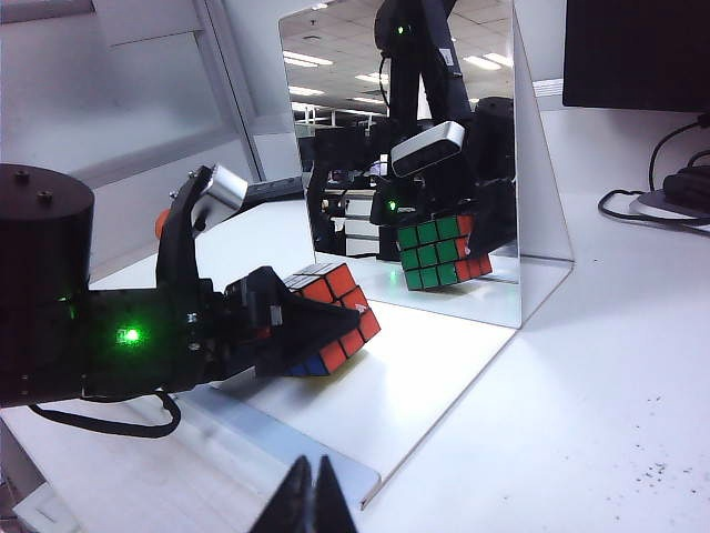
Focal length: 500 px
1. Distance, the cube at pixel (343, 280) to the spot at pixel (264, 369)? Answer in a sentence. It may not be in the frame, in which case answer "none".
As the crow flies, the cube at pixel (343, 280) to the spot at pixel (264, 369) is 79 millimetres.
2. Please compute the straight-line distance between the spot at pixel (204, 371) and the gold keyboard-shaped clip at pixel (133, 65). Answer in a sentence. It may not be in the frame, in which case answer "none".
none
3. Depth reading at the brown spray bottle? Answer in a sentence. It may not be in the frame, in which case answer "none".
none
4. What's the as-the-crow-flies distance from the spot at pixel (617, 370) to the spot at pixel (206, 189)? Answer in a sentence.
Between the spot at pixel (617, 370) and the spot at pixel (206, 189), the distance is 252 millimetres.
